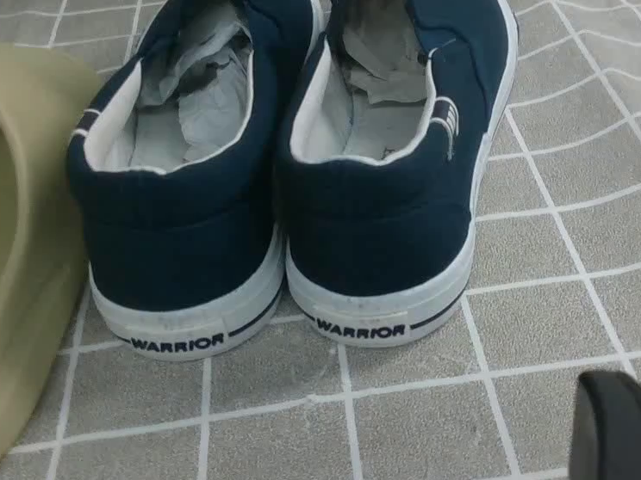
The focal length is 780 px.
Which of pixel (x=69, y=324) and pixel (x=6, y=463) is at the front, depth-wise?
pixel (x=6, y=463)
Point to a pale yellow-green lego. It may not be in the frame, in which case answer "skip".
skip
